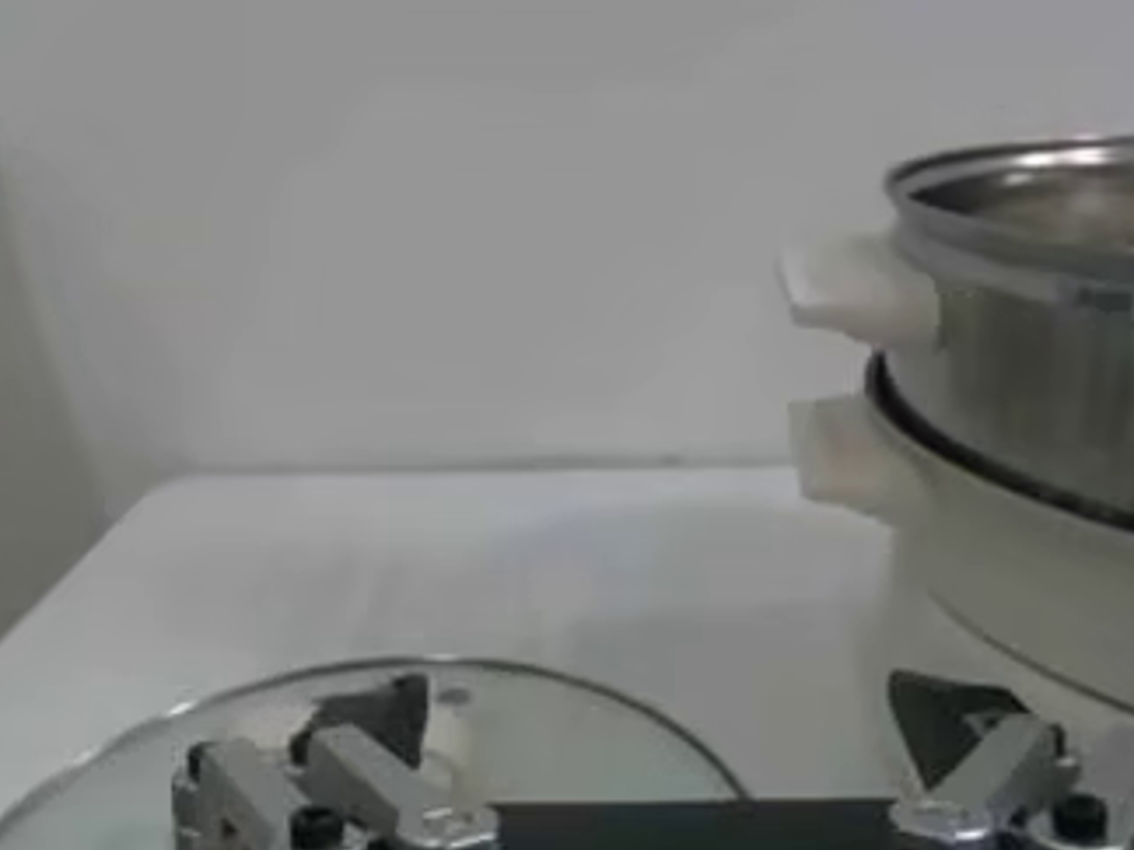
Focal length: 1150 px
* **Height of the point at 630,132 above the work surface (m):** 0.205
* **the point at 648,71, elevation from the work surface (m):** 0.239
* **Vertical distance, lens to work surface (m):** 0.283
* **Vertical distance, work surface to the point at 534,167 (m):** 0.187
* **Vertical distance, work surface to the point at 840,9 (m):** 0.268
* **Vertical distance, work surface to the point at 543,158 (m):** 0.192
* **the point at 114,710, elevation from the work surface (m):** 0.000
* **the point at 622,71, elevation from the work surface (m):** 0.239
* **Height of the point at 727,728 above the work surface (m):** 0.000
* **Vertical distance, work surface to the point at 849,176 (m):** 0.178
